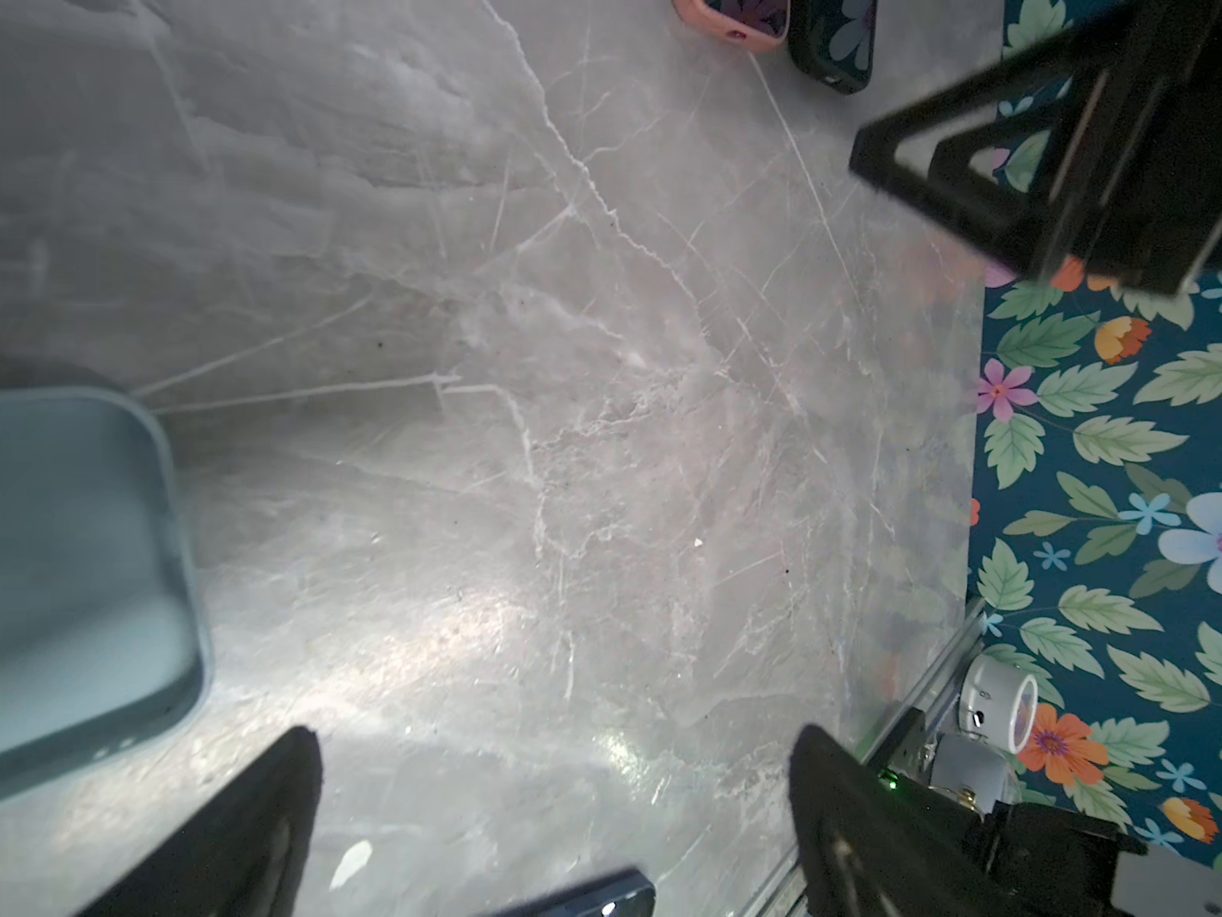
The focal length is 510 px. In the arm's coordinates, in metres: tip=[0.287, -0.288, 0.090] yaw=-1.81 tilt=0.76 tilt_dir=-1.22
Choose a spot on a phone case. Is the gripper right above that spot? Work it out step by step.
Phone case: pixel (830, 30)
Where the gripper would land: (392, 628)
Gap right in the picture: about 0.222 m
Gap up in the picture: about 0.245 m
Picture right, in the arm's axes = (cos(yaw), sin(yaw)) = (cos(-1.81), sin(-1.81)) = (-0.237, -0.972)
Picture up, in the arm's axes = (-sin(yaw), cos(yaw)) = (0.972, -0.237)
Move = gap right * picture right + gap up * picture up = 0.222 * (-0.237, -0.972) + 0.245 * (0.972, -0.237) = (0.186, -0.274) m
New position = tip + move = (0.287, -0.288) + (0.186, -0.274) = (0.473, -0.562) m
Length of the move = sqrt(0.186^2 + (-0.274)^2) = 0.331 m
Lined up (within 0.02 m)? 0.331 >= 0.02, so no
